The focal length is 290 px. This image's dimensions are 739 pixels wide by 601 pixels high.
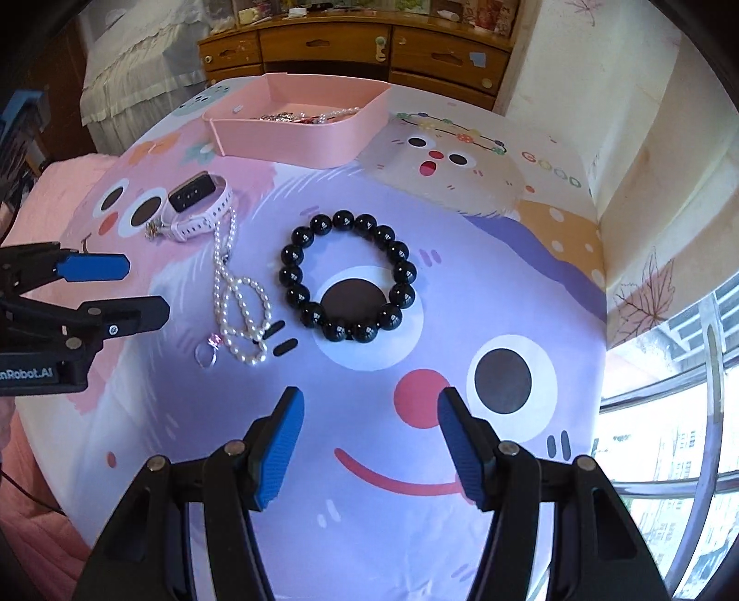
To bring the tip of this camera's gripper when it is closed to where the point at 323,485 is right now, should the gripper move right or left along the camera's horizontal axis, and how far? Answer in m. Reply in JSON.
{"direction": "left", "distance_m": 0.026}

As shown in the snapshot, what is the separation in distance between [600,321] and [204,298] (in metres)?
0.30

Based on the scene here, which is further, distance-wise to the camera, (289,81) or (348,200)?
(289,81)

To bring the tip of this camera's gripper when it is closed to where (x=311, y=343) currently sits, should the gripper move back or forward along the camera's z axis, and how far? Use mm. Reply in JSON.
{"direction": "forward", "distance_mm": 30}

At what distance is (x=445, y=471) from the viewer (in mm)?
133

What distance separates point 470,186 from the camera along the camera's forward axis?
0.22 metres

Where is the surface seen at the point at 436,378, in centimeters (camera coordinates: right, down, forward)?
(3.7, 3.4, 15.4)

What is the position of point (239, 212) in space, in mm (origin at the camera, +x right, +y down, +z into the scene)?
(-106, -85, 199)

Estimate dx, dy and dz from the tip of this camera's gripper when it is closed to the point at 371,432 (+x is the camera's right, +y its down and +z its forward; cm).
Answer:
(-0.1, 2.4, 1.2)

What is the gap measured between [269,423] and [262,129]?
23.0cm

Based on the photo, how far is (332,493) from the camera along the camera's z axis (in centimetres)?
12.7

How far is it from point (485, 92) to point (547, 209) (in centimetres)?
67.5

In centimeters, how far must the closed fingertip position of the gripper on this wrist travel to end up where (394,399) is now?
2.4

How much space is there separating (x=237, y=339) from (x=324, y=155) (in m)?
0.16

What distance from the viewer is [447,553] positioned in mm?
113

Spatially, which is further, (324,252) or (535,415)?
(324,252)

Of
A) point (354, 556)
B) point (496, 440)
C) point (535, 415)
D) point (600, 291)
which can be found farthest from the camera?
point (600, 291)

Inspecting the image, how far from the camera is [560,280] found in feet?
0.60

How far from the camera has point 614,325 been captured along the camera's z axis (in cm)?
16.1

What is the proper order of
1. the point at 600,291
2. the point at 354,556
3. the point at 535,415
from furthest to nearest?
the point at 600,291 > the point at 535,415 > the point at 354,556

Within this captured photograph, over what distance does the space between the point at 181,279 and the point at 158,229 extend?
5.7 centimetres

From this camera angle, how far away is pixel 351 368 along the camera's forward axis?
155 millimetres

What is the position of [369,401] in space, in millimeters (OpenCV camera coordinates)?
(-1, 44, 148)

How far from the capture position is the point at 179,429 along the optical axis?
135mm

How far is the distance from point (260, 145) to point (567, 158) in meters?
0.37

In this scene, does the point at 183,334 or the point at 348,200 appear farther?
the point at 348,200

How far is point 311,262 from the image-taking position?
0.18 meters
